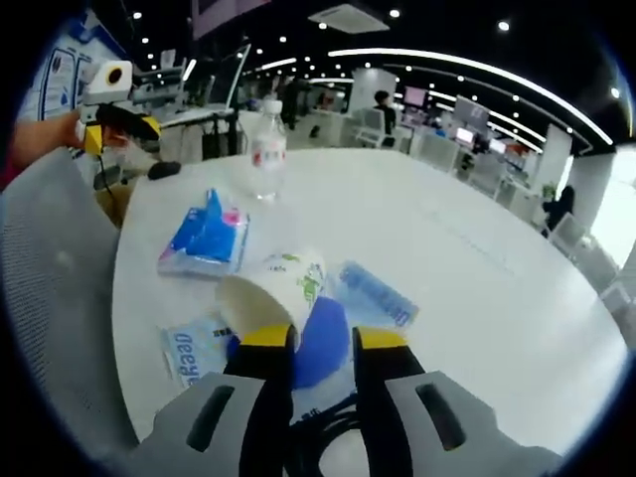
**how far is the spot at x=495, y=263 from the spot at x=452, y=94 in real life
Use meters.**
5.925 m

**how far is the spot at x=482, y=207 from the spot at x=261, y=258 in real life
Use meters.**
0.743 m

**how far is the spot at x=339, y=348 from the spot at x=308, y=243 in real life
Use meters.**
0.158 m

